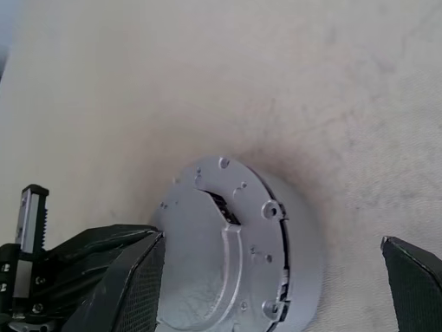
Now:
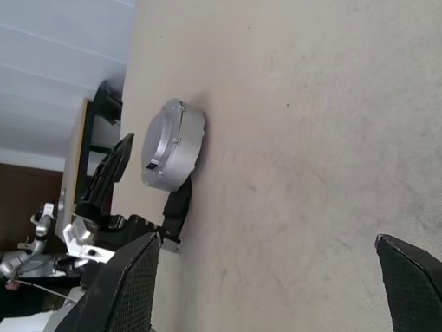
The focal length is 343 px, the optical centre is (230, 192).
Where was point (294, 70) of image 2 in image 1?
[152, 118]
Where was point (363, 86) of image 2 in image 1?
[197, 145]
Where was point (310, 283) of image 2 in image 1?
hidden
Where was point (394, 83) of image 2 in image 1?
[216, 149]
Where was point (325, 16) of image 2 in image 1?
[178, 79]
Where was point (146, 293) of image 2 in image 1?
on the gripper
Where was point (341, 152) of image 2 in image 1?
hidden
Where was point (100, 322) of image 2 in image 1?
on the gripper
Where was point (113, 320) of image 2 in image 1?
on the gripper
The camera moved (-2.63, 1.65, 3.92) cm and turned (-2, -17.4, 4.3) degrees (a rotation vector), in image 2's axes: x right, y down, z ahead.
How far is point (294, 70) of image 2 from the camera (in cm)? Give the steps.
In image 1: (152, 118)
Lens distortion: small
Corrected for the turn = (152, 118) rotated by (2, 17.4, -4.3) degrees = (252, 109)
Shift in x = 252 - 294 = -42 px
Pixels from centre = 252 - 230 = 22 px
Depth = (focal length * move right - pixels from centre * move ahead) / shift = (343 * (-2.63) - 22 * 3.92) / (-42) = (-902.09 - 86.24) / (-42) = -988.33 / (-42) = 23.5 cm
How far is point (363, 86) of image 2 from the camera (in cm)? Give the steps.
In image 1: (197, 145)
Lens distortion: small
Corrected for the turn = (197, 145) rotated by (2, 17.4, -4.3) degrees = (298, 131)
Shift in x = 298 - 363 = -65 px
Pixels from centre = 298 - 230 = 68 px
Depth = (focal length * move right - pixels from centre * move ahead) / shift = (343 * (-2.63) - 68 * 3.92) / (-65) = (-902.09 - 266.56) / (-65) = -1168.65 / (-65) = 18.0 cm
